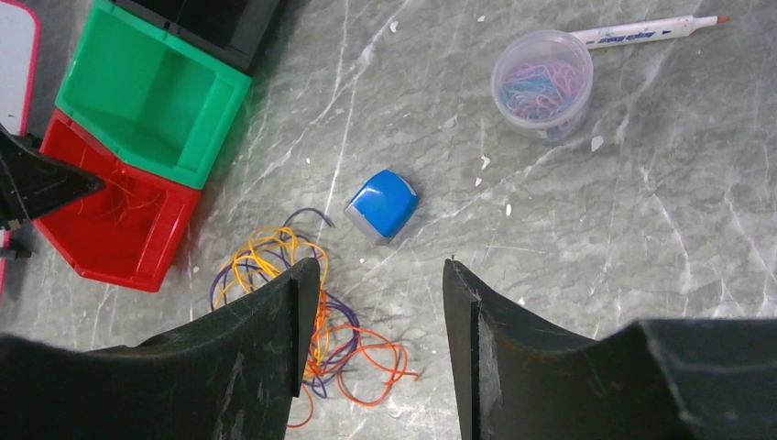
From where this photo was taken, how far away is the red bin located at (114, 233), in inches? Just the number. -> 17.8
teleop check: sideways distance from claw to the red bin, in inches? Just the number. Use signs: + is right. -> -12.5
